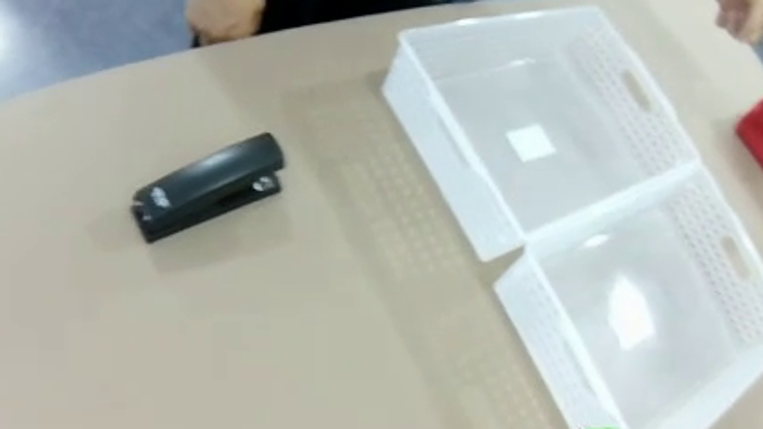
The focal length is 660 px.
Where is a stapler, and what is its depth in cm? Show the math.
Location: (211, 184)
Edges: (135, 216), (284, 157)
Size in pixels = sqrt((284 - 135)**2 + (216 - 157)**2) = 160 px
Real size ~ 11.8 cm
Distance = focal length * real size / size in pixels = 660 * 11.8 / 160 = 48.7 cm
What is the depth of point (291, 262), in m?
0.515
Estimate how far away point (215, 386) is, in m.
0.460
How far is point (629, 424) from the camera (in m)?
0.553
